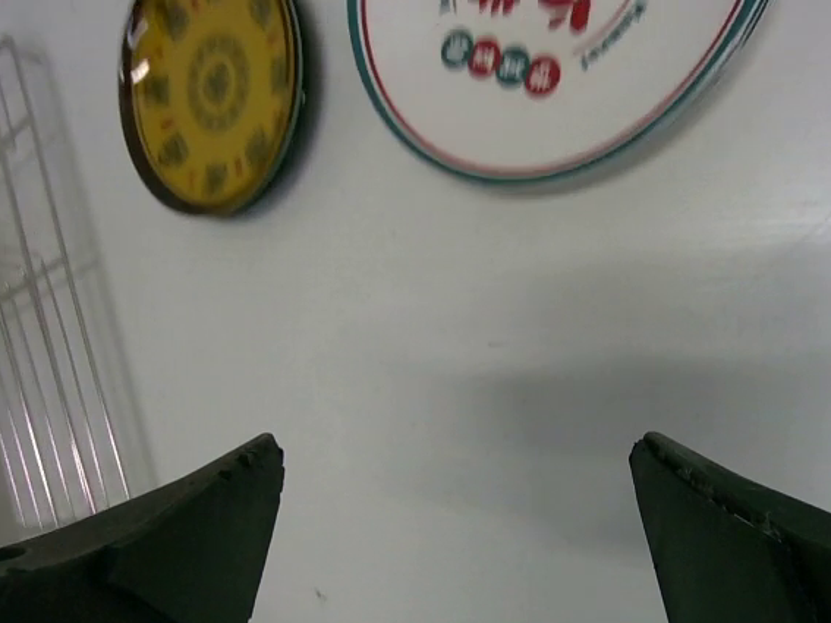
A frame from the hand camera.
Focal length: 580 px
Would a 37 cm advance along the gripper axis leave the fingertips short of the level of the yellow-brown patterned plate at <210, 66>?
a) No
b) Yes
a

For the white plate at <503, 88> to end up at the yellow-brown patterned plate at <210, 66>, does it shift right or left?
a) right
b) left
b

